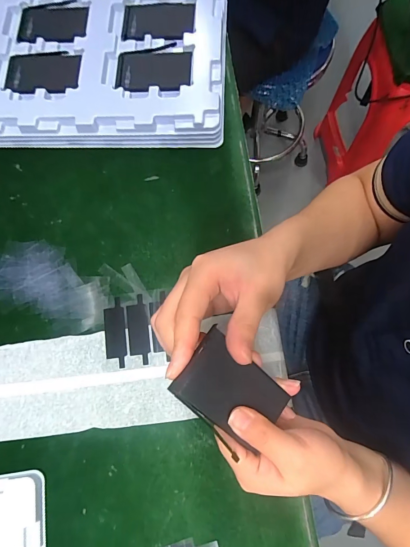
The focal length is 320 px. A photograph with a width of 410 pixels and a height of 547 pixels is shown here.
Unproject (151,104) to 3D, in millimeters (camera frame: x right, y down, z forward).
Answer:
(-55, -173, 373)

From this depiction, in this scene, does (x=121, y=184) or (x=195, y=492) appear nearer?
(x=195, y=492)

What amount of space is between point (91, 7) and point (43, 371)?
0.412 meters

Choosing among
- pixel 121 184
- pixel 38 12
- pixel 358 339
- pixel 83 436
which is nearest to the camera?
pixel 83 436

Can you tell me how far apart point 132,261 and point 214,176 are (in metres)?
0.129

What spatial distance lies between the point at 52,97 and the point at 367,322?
0.407 m

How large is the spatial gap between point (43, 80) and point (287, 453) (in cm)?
44.4

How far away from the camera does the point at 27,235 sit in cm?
35.4

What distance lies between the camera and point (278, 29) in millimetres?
769

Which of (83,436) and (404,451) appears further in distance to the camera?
(83,436)

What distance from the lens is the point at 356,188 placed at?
0.351 meters

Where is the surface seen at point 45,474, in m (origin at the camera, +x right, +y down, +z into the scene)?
(-0.141, 0.178, 0.266)

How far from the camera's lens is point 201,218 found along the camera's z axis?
352mm

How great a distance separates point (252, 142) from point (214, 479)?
114.8 cm

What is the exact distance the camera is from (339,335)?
380 millimetres

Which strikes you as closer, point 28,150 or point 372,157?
point 28,150

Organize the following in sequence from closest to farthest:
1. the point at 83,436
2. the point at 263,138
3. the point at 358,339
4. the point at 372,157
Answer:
1. the point at 83,436
2. the point at 358,339
3. the point at 372,157
4. the point at 263,138

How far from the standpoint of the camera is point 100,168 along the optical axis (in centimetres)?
38.2

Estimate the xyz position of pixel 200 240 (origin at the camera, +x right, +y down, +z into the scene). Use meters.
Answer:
(-0.004, -0.030, 0.342)

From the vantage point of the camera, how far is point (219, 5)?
16.80 inches

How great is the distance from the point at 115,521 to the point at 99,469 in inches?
1.73

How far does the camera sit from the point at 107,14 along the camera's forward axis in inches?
16.78

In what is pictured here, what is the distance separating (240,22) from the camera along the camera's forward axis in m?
0.754
